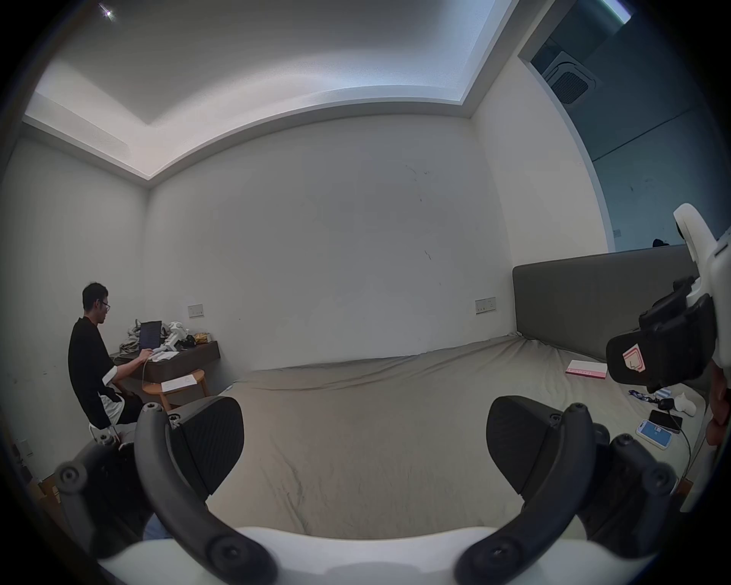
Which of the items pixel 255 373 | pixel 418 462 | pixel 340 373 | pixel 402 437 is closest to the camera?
pixel 418 462

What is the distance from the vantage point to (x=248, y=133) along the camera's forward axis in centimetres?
125.2

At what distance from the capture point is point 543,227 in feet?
3.298

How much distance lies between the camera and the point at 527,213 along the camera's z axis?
1.114 meters

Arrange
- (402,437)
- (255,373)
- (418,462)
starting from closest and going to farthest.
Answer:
(418,462)
(402,437)
(255,373)

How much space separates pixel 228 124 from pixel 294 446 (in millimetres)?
2307

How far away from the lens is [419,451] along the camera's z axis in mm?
520

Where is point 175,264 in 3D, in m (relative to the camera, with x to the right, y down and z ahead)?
(-1.617, -0.250, 1.360)

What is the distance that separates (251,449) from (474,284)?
5.092ft

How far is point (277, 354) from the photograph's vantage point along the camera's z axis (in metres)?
1.394

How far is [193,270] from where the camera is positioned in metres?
1.368

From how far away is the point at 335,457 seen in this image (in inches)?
21.10

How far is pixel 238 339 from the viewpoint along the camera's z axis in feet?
4.562

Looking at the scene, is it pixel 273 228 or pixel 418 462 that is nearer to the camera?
pixel 418 462

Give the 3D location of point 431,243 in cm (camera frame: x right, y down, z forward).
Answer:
(43.8, -33.9, 138.5)

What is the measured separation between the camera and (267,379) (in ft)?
3.934

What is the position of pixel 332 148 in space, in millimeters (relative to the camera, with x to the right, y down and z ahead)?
(-244, -1073, 1360)

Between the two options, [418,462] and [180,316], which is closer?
[418,462]

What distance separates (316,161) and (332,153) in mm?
132

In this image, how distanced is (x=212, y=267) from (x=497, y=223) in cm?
218.5

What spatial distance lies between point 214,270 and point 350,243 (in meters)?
1.057

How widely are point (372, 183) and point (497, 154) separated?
1015 millimetres

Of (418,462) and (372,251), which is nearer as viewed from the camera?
(418,462)
